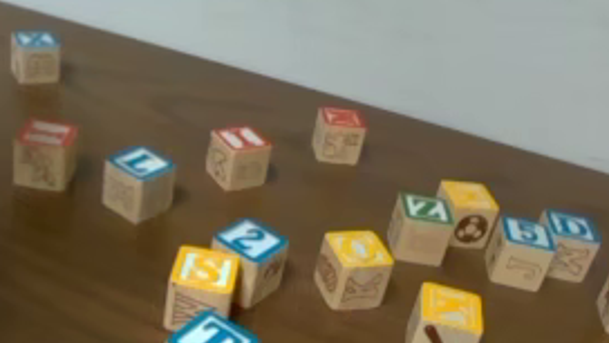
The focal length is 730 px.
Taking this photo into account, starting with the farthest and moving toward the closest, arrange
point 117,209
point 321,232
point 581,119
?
point 581,119 → point 321,232 → point 117,209

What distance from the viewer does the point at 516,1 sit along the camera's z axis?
0.571 meters

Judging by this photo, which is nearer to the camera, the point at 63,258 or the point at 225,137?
the point at 63,258

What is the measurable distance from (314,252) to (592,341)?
163mm

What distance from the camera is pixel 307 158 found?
0.528m

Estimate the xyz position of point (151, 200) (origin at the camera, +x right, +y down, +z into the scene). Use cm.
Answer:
(-8.9, 1.7, 41.7)

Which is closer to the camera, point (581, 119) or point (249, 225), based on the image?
point (249, 225)

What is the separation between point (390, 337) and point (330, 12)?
318 millimetres

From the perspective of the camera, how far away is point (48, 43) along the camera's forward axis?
1.754 feet

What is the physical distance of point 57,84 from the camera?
1.796 ft

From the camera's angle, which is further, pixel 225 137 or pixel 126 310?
pixel 225 137

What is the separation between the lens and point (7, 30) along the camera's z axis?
619 mm

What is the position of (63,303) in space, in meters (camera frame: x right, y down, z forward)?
(-0.117, 0.064, 0.347)

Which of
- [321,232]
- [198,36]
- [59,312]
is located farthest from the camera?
[198,36]

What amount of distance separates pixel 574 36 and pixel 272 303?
0.343m

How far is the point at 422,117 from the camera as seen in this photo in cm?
63.1

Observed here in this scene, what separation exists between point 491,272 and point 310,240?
0.360ft

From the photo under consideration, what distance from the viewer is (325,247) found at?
0.388m

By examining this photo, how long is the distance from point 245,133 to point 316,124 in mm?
77

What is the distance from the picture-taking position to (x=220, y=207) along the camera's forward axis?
17.65 inches

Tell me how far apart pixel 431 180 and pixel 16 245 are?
293 millimetres

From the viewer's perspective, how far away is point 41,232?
39.0cm

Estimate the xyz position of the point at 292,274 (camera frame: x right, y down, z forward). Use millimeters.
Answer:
(-7, 58, 405)
